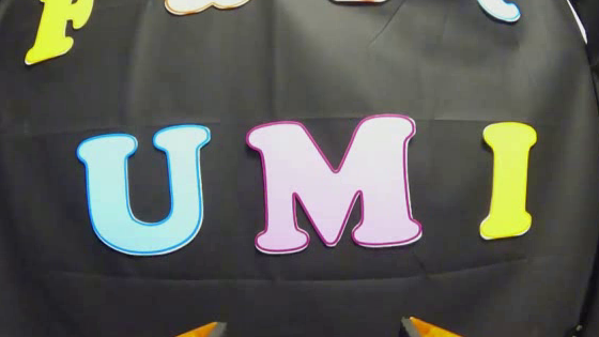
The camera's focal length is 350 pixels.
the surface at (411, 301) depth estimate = 68.9 cm.
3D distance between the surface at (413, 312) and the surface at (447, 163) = 39.6 cm.
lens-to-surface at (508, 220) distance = 69.2 cm.
